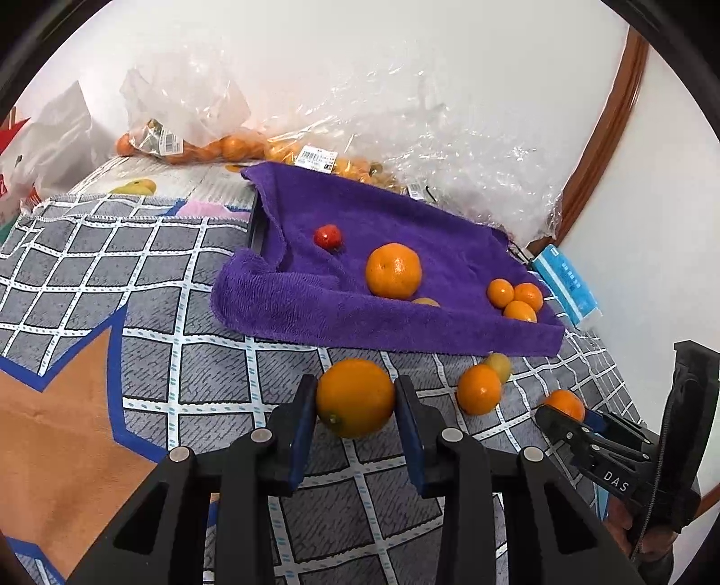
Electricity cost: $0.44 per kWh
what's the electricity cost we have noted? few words $0.44 per kWh
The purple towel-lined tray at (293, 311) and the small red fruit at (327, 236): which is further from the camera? The small red fruit.
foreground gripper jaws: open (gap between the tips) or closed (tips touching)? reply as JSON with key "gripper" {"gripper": "open"}
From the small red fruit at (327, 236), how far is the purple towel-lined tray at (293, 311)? 95 millimeters.
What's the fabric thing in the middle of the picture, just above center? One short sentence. It's a purple towel lining a tray.
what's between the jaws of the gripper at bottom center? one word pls Orange
